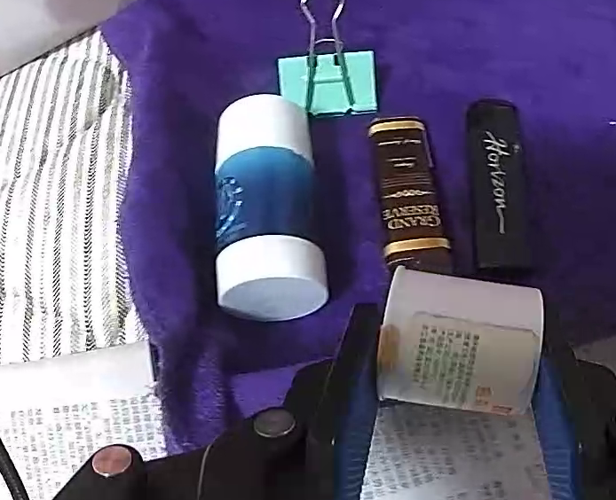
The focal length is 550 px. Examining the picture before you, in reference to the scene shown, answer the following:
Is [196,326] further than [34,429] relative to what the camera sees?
No

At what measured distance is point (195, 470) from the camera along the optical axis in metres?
0.082

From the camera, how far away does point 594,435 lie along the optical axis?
70 millimetres

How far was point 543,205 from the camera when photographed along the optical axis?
0.654ft

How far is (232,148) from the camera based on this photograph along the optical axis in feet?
0.616

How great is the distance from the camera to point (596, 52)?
23.7 centimetres

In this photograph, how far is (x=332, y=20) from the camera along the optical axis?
0.843 feet

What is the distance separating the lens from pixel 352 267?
197 mm

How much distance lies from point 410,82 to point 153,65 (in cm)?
11.7

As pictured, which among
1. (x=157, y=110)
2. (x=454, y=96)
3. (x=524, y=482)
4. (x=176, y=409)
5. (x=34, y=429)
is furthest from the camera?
(x=454, y=96)

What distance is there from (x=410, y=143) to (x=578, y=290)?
0.284 ft

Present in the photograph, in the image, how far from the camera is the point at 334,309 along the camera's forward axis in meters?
0.190

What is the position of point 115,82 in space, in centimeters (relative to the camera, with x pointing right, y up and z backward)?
(-10.7, 8.4, -27.1)

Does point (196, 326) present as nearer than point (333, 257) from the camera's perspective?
Yes

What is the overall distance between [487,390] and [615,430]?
0.033 metres

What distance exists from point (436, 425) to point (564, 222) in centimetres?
9.3

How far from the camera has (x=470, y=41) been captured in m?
0.249

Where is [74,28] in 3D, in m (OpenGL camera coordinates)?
(-0.144, 0.119, -0.279)

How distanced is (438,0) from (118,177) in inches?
7.24

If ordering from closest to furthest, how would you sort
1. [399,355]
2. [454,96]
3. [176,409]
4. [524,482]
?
1. [399,355]
2. [176,409]
3. [524,482]
4. [454,96]

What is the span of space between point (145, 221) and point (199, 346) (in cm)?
5.1

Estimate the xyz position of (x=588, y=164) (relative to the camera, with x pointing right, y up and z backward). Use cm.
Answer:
(11.7, 3.5, -20.6)

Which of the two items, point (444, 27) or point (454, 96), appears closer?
point (454, 96)
